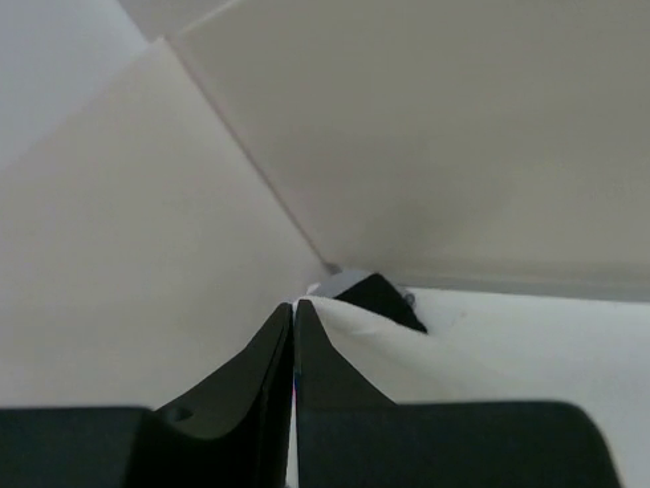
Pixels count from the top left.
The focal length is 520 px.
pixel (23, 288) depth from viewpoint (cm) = 70
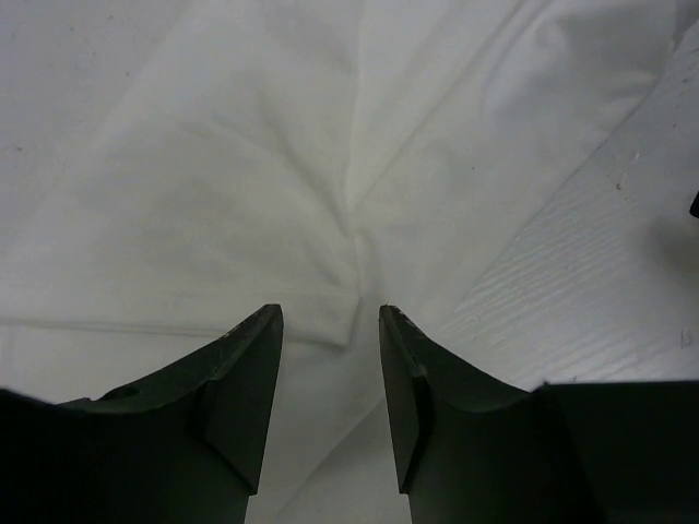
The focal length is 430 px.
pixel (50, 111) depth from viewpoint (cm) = 19
